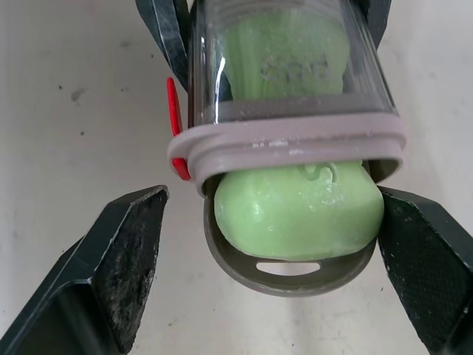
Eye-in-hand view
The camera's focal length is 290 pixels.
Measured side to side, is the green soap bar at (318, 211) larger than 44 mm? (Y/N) N
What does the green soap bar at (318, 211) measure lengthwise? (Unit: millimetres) 47 mm
